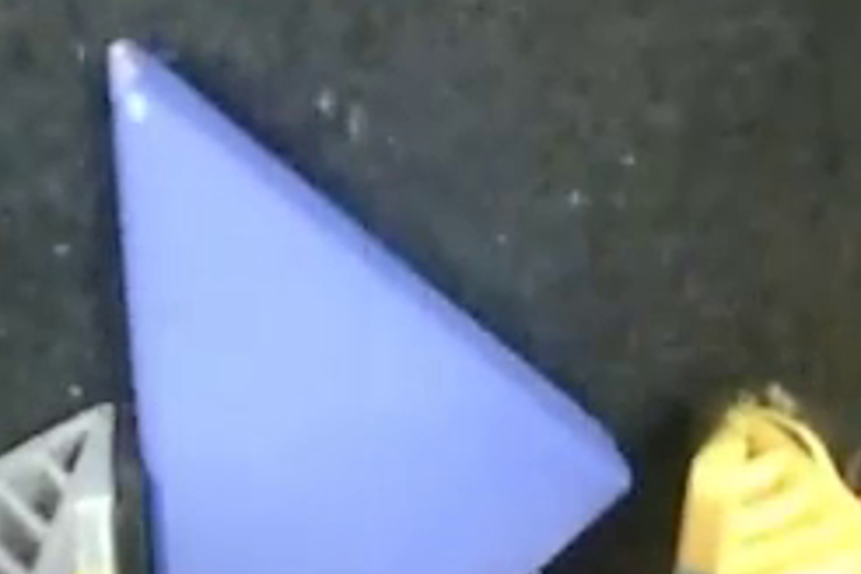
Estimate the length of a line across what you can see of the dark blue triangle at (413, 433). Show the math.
Real size ≈ 3.1 cm
Edges: (143, 459), (592, 416)
Size in pixels = √((592 − 143)² + (459 − 416)²) = 451 px
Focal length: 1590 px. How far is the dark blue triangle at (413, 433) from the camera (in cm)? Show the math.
Distance from the camera = focal length × real size / size in pixels = 1590 × 3.1 / 451 = 10.9 cm
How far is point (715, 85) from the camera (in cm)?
10.6
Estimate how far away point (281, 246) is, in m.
0.101
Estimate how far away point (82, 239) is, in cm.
10.8
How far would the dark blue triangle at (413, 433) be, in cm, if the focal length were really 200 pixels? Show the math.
Distance from the camera = focal length × real size / size in pixels = 200 × 3.1 / 451 = 1.4 cm
